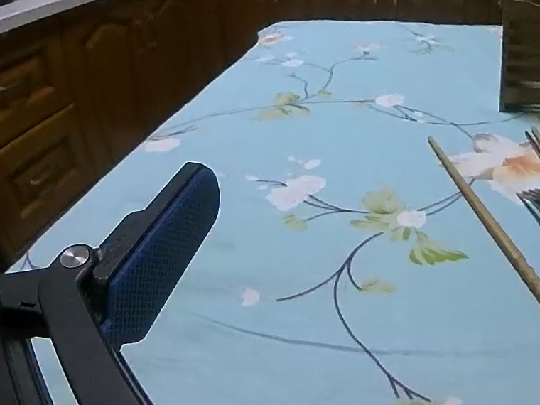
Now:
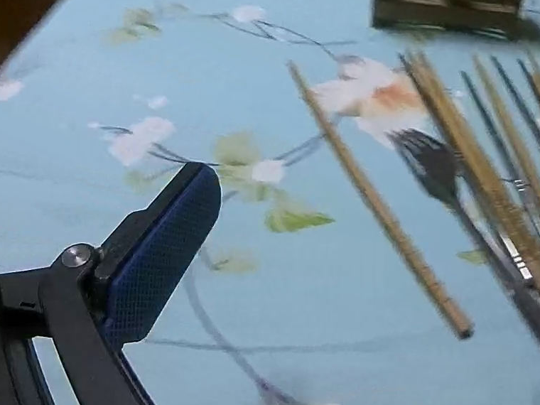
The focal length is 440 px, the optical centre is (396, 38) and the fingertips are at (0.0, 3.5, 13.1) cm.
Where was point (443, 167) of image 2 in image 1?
out of view
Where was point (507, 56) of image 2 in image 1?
out of view
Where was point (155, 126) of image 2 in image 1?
[309, 181]
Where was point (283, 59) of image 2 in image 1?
[423, 135]
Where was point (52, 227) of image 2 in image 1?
[209, 253]
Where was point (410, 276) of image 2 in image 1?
[533, 299]
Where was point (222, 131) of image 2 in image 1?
[370, 187]
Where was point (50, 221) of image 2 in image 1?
[215, 253]
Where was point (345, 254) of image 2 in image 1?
[476, 281]
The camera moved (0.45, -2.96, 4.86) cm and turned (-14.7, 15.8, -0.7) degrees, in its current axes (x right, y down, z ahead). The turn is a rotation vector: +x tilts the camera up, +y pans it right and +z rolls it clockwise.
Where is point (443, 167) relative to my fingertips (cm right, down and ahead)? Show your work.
In image 1: out of view, so can't triangulate
Depth by eye ≈ 25.4 cm
Right of the camera ≈ 2.8 cm
Down from the camera ≈ 7.7 cm
Offset = (right, down, depth) − fingertips = (2.8, 7.7, 25.4) − (0.0, 3.5, 13.1) = (2.8, 4.2, 12.3) cm
Between the fingers? no
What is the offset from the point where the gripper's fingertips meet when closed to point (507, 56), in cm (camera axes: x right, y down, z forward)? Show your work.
In image 1: out of view, so can't triangulate
Depth by eye ≈ 37.6 cm
Right of the camera ≈ 9.7 cm
Down from the camera ≈ 1.6 cm
Offset = (right, down, depth) − fingertips = (9.7, 1.6, 37.6) − (0.0, 3.5, 13.1) = (9.7, -1.9, 24.5) cm
Between the fingers? no
